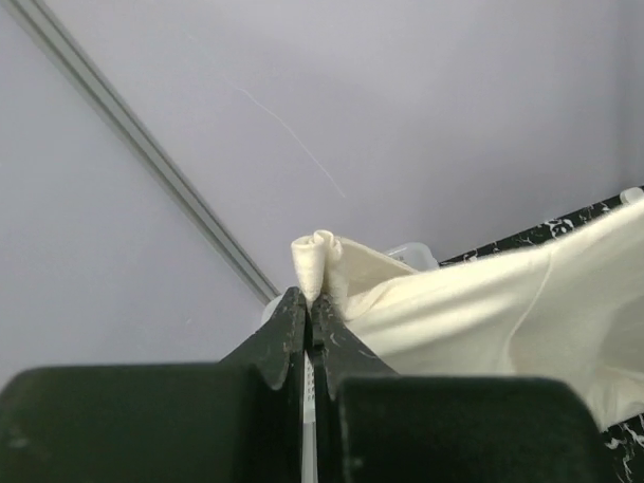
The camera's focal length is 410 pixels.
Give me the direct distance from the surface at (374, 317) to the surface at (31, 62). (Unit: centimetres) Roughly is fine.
58 centimeters
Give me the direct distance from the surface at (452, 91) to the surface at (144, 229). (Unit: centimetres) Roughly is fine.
50 centimeters
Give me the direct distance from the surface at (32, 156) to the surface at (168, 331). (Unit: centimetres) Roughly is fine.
27 centimeters
